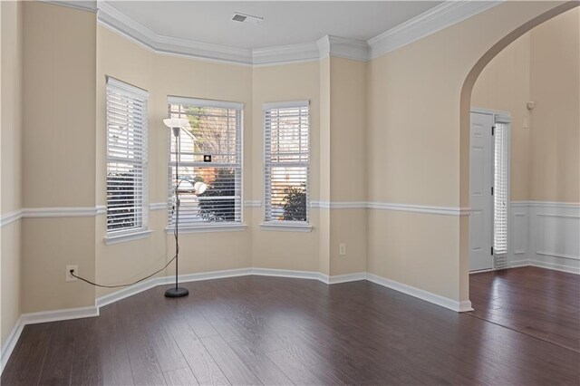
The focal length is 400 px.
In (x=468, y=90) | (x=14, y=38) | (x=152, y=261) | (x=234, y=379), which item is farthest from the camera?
(x=152, y=261)

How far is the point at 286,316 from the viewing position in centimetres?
358

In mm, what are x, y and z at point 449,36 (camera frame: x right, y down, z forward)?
(1553, -1527, 3926)

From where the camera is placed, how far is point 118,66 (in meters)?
4.12

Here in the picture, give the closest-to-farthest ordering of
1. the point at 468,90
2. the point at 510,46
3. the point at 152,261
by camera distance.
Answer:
the point at 468,90 < the point at 152,261 < the point at 510,46

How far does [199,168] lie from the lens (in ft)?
16.3

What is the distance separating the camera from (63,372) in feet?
8.28

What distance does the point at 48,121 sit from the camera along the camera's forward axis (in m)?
3.43

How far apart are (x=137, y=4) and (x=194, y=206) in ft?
7.44

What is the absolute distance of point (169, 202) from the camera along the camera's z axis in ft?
15.8

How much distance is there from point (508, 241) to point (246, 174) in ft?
12.7

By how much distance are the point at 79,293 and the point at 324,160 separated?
9.66 ft

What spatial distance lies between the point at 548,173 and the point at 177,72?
5.30 m

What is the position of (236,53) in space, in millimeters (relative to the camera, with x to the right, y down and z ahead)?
(-672, -1764, 5098)

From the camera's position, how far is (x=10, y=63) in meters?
2.90

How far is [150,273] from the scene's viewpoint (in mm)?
4613

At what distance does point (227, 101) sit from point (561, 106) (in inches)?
182

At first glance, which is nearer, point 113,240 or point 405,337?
point 405,337

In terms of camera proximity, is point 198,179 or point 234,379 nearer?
point 234,379

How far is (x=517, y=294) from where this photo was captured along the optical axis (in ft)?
14.4

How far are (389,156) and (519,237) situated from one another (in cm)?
274

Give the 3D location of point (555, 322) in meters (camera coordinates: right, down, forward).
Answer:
(2.31, 1.12, 3.49)

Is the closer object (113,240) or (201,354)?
(201,354)
